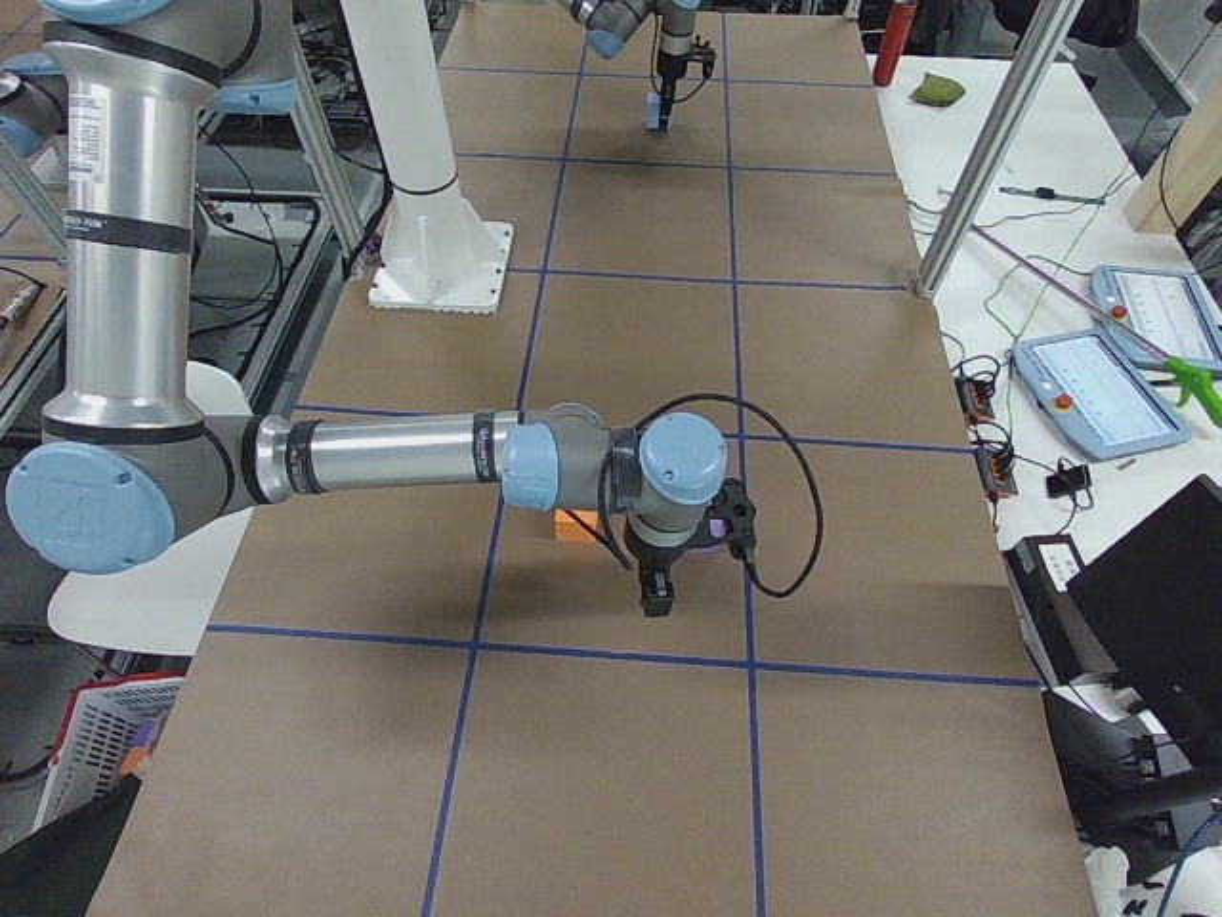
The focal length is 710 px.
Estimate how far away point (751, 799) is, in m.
0.91
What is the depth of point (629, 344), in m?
1.36
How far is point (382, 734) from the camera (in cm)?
94.9
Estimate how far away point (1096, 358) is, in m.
1.45
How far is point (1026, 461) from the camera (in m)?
1.32
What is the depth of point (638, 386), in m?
1.30
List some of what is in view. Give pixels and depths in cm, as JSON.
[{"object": "white perforated basket", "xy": [104, 717], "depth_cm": 164.2}, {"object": "red bottle", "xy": [896, 29], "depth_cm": 196.7}, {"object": "black laptop", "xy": [1152, 600], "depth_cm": 86.9}, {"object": "green bean bag", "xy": [936, 90], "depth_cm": 203.5}, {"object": "aluminium frame post", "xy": [1001, 149], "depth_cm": 115.1}, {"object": "green plastic grabber tool", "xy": [1190, 377], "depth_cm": 133.0}]
